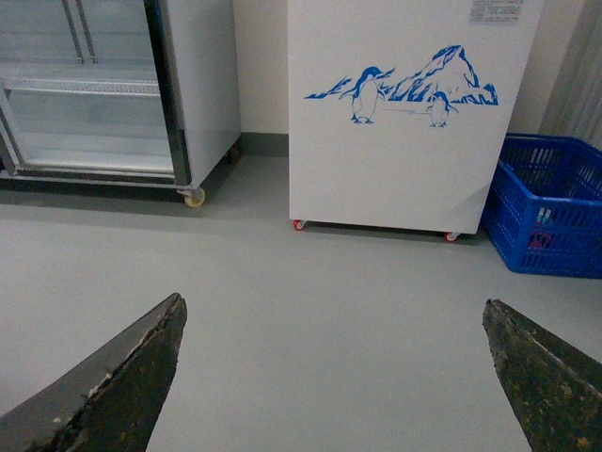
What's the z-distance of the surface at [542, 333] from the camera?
8.3 cm
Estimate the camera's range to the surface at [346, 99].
84.3 cm
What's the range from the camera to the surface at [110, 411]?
6.8 cm
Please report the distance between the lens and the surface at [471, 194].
92.8 cm
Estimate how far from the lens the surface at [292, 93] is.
85.0 cm
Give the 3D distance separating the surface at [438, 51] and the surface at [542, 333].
82.9 cm
